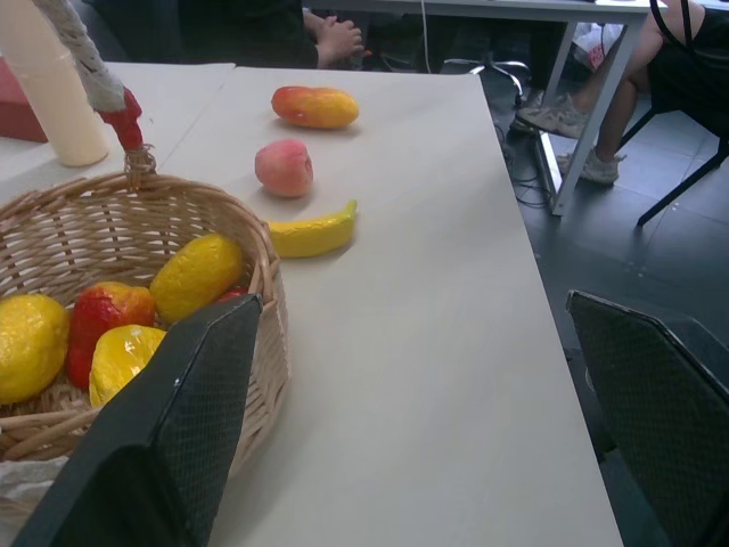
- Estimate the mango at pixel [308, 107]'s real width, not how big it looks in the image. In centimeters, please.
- It's about 4.7 cm across.
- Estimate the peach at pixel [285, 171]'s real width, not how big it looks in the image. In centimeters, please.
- It's about 5.5 cm across.
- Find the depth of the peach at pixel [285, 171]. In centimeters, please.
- Estimated at 43.8 cm.
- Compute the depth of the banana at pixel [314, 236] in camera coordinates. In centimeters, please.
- The banana at pixel [314, 236] sits about 38.2 cm away.
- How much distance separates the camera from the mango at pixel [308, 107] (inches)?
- Its depth is about 21.7 in.
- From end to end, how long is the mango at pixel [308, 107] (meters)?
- It's about 0.108 m long.
